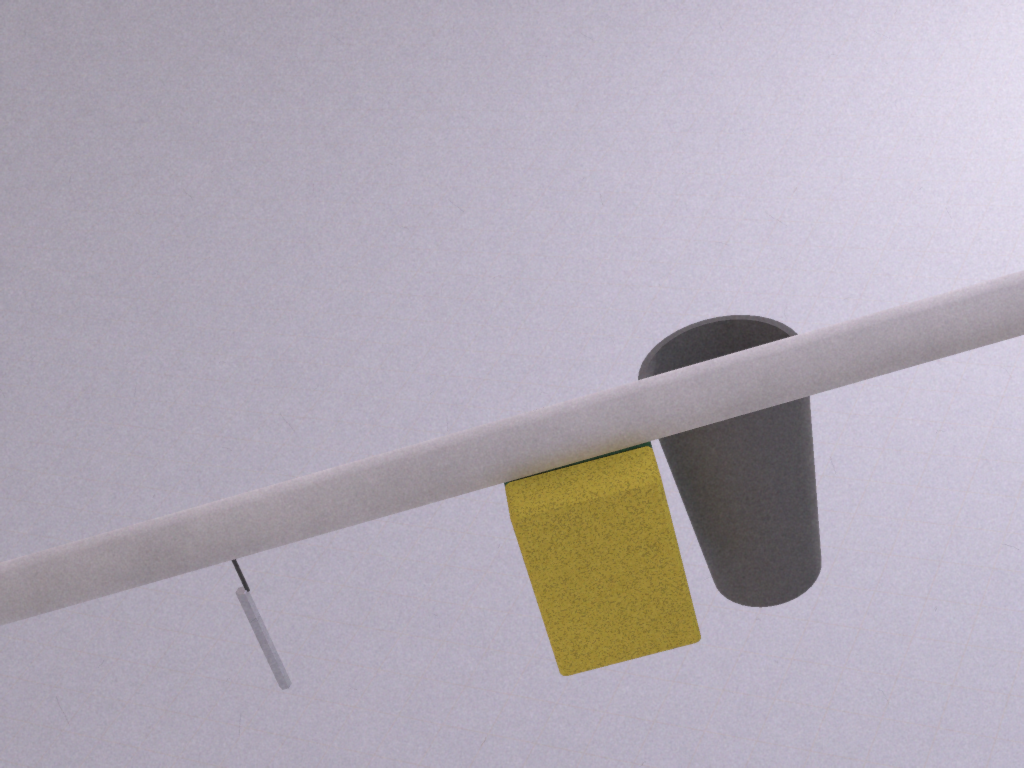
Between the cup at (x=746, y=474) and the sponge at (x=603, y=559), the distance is 2.6 inches.
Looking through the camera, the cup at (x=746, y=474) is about 27.1 inches away.
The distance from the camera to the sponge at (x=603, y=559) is 26.5 inches.
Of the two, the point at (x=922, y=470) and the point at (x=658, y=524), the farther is the point at (x=922, y=470).
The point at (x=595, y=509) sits 25.9 inches from the camera.
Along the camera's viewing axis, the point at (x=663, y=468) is 49.7 inches out.
